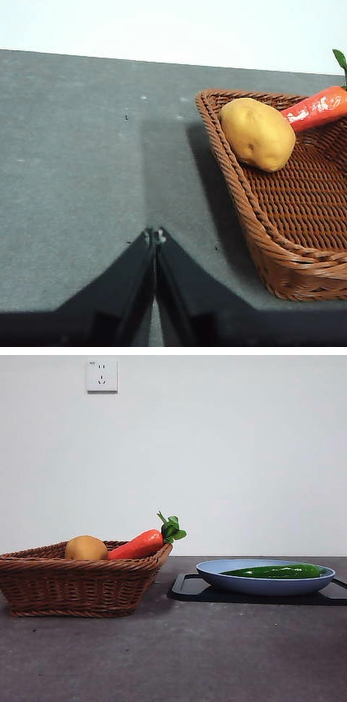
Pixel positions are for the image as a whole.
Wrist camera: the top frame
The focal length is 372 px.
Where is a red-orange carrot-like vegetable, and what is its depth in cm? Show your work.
Pixel: (317, 107)
Edges: (312, 96), (324, 122)
Size in pixels = √((324 - 312)² + (122 - 96)²) = 29 px
Physical size ≈ 3.5 cm
Distance from the camera = focal length × physical size / size in pixels = 372 × 3.5 / 29 = 44.9 cm
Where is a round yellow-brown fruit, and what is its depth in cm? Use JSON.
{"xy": [258, 133], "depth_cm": 37.5}
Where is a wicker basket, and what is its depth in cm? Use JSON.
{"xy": [346, 205], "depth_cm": 37.1}
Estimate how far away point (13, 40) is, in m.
0.693
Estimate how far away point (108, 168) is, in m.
0.398
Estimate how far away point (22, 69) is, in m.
0.630
